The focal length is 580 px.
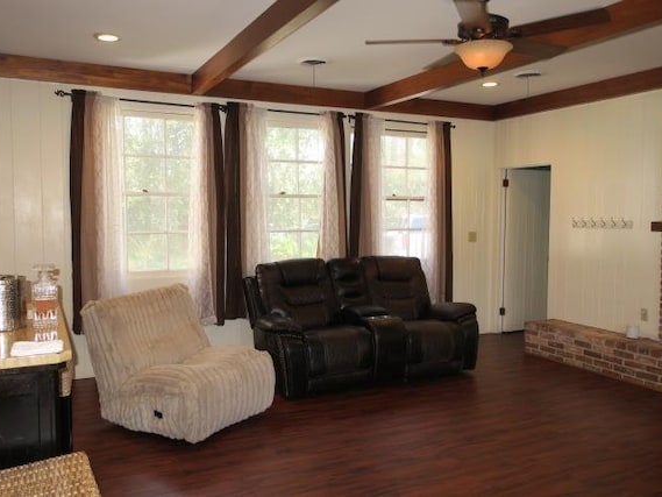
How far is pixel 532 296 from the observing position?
274 inches

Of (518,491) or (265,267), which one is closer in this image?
(518,491)

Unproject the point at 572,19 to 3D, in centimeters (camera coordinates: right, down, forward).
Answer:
(115, -109, 279)

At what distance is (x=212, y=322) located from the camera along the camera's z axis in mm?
5157

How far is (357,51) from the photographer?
4.28 m

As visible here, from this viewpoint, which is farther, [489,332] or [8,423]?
[489,332]

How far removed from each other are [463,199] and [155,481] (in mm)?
4609

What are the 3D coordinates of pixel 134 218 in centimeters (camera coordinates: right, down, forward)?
(-169, -26, 496)

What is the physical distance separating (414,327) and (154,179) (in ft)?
8.41

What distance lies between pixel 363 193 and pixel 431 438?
8.99 ft

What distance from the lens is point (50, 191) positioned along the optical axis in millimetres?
4644

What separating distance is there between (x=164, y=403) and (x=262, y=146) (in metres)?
2.67

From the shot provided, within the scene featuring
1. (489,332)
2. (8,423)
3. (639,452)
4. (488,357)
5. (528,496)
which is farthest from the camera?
(489,332)

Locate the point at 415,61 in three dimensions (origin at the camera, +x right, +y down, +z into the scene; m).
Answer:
(0.66, -1.46, 4.56)

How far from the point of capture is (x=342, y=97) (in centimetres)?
571

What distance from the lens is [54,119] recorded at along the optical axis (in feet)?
15.2

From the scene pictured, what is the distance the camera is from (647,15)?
123 inches

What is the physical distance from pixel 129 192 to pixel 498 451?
350 cm

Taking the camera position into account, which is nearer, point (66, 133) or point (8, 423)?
point (8, 423)

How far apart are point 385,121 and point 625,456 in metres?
3.78

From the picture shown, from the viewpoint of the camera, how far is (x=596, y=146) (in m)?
5.52

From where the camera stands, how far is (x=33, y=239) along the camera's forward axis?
4602 millimetres

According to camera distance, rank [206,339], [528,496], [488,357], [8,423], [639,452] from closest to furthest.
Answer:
[8,423], [528,496], [639,452], [206,339], [488,357]
